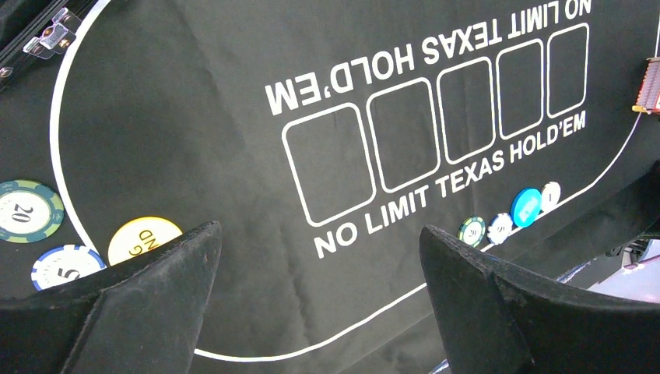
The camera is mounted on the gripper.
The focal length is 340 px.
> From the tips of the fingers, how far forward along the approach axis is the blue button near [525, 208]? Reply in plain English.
Looking down the gripper's axis, the fingertips are behind the blue button near [525, 208] by 16.3 cm.
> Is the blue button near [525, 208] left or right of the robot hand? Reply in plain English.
From the hand's current position, the blue button near [525, 208] is to the right.
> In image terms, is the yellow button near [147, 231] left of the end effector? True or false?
true
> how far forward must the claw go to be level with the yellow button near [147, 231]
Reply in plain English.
The forward distance from the fingertips along the gripper's axis to the yellow button near [147, 231] is 4.6 cm.
